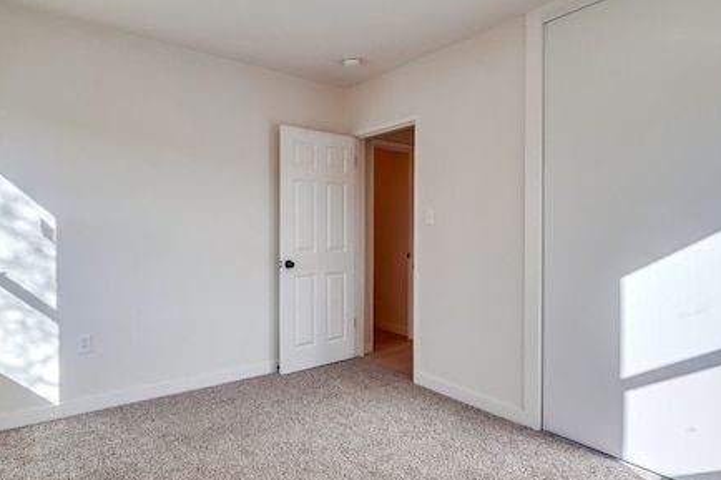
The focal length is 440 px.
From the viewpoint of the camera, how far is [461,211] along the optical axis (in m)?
3.14

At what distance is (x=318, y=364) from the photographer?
3.84 m

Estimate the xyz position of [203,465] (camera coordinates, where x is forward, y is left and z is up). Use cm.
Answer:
(220, 80, -114)

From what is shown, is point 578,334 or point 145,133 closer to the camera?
point 578,334

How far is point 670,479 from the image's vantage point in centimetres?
219

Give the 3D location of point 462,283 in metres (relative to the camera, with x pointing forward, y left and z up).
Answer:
(3.14, -0.71, -0.30)

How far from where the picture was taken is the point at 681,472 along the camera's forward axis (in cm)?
215

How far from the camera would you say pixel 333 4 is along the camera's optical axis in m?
2.56

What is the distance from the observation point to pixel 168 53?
122 inches

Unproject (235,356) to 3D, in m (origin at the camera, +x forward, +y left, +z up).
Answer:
(3.46, 1.00, -0.92)

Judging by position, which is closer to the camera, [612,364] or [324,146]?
[612,364]

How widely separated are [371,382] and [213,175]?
6.64ft

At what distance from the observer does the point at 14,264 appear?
99.8 inches

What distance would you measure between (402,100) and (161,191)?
1992 millimetres

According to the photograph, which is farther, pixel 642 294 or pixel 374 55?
pixel 374 55

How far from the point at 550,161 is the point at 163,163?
2566mm

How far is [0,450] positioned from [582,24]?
12.9 feet

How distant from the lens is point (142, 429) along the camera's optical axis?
259cm

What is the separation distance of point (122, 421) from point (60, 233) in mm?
1235

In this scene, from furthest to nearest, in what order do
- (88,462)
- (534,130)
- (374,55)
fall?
(374,55), (534,130), (88,462)

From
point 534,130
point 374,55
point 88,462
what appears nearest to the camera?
point 88,462

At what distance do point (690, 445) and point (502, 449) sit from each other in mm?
844

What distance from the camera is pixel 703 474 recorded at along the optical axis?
2094 mm
